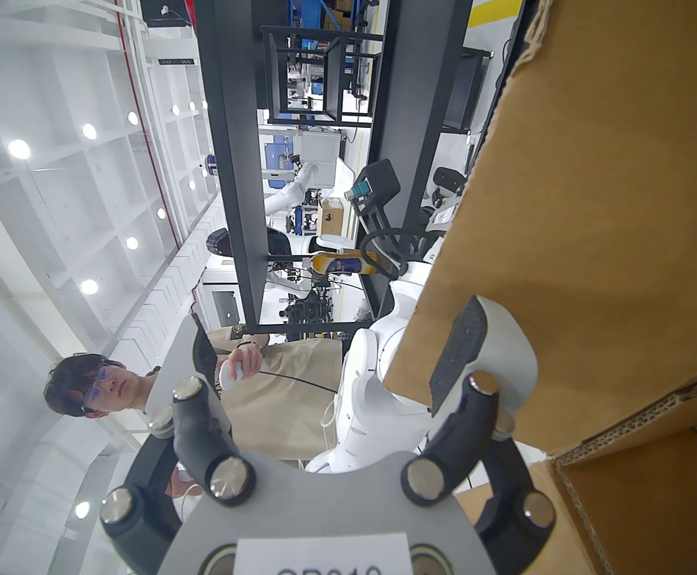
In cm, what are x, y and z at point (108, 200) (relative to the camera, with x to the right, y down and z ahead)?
(-365.4, -132.4, 386.6)

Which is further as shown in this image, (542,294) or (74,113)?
(74,113)

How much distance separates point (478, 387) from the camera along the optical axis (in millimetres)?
73

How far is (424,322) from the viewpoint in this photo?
0.436 feet

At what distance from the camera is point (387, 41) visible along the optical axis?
577 millimetres

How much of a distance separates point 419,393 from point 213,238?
156.8cm

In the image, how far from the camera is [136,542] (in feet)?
0.17

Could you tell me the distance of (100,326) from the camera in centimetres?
385.7

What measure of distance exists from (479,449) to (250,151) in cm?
64.1

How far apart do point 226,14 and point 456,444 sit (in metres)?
0.57

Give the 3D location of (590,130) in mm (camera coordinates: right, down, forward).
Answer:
(80, -51, 79)

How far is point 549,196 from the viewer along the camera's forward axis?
3.59 inches

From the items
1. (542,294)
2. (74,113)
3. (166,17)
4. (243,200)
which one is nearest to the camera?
(542,294)

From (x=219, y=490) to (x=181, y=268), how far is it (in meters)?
5.56

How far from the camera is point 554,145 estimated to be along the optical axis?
0.08 m

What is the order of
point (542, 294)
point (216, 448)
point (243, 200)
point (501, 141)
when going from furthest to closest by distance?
point (243, 200)
point (542, 294)
point (501, 141)
point (216, 448)

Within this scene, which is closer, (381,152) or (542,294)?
(542,294)

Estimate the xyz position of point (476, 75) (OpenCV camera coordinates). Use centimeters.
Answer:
(67.2, -106.9, 125.9)

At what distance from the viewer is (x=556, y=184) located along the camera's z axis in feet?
0.29

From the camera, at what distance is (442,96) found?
39.5cm

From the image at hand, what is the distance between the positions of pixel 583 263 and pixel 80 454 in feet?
19.71

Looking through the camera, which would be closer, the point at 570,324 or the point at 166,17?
the point at 570,324

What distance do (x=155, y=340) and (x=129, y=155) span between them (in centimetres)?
314.8
